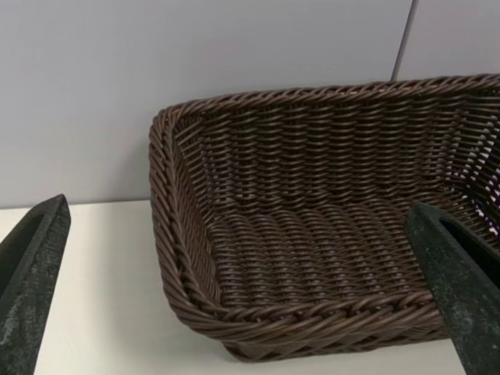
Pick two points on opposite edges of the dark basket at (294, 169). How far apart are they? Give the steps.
True size ≈ 19.1 cm
Opposite edges: (391, 82), (416, 341)
Size in pixels = √((416 - 391)² + (341 - 82)²) = 260 px
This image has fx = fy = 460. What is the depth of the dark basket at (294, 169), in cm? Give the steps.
Distance from the camera = focal length · true size / size in pixels = 460 · 19.1 / 260 = 33.8 cm
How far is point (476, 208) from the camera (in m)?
0.375
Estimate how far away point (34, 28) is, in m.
0.312
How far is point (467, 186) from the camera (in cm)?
38.3
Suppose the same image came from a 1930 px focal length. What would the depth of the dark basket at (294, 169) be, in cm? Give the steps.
Distance from the camera = focal length · true size / size in pixels = 1930 · 19.1 / 260 = 141.8 cm
